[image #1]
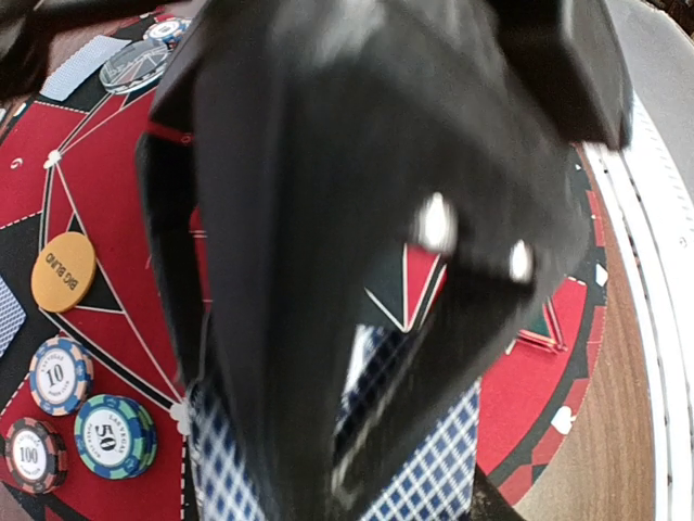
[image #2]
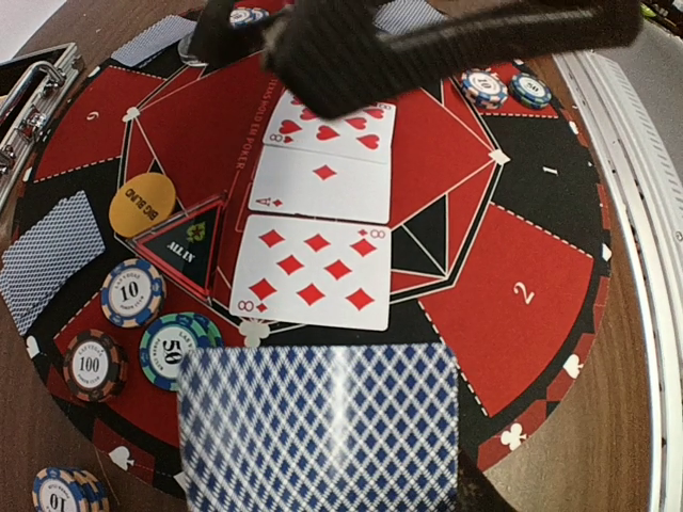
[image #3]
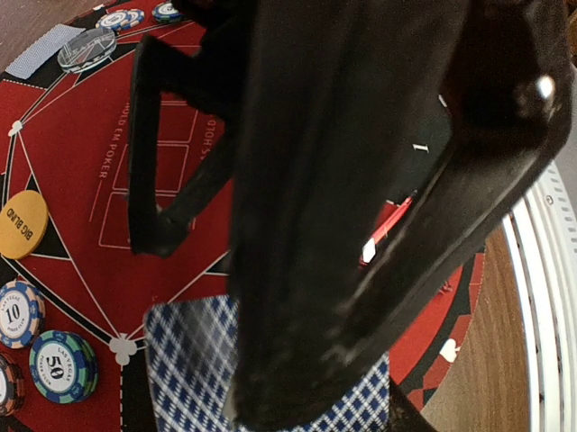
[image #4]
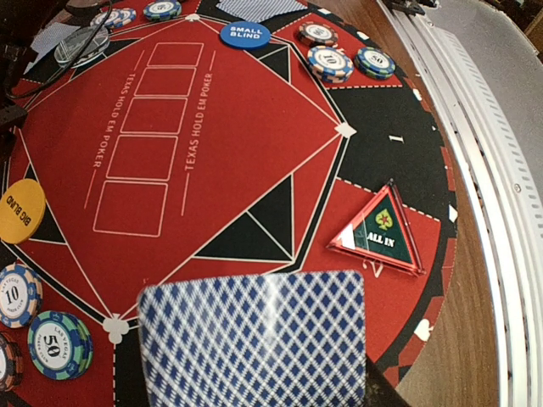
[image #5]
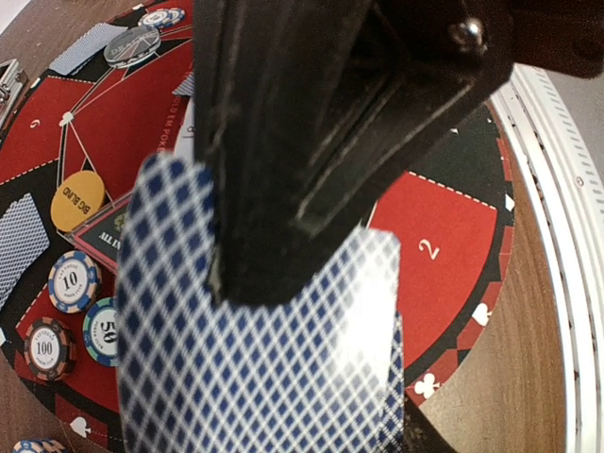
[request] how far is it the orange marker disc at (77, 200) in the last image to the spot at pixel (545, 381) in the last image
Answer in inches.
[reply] 14.0
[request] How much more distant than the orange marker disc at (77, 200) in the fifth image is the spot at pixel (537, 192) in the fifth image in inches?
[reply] 1.7
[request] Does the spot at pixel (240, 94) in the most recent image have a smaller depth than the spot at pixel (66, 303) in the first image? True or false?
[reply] true
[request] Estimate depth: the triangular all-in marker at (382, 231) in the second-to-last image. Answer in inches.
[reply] 6.9
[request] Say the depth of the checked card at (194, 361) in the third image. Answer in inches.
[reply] 2.3
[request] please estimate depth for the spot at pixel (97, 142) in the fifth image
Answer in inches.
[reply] 8.1
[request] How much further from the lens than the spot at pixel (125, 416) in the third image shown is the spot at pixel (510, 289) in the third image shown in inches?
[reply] 2.5
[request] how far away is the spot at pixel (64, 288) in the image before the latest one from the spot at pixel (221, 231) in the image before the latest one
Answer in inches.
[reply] 4.2
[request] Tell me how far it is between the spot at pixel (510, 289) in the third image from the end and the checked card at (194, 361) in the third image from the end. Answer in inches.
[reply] 8.7
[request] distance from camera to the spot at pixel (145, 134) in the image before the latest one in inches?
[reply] 7.1
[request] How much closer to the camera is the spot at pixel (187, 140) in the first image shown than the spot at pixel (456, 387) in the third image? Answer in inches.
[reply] 3.1
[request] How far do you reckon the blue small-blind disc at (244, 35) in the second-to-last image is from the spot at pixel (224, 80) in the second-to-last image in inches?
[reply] 2.6
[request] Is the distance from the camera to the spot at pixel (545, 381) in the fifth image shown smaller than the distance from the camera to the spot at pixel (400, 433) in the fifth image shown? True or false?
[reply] false
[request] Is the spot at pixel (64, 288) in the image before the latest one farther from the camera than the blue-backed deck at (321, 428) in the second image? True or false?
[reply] true
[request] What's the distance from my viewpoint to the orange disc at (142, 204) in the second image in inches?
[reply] 7.8
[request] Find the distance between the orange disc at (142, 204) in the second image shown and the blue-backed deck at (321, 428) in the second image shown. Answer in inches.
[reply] 7.8
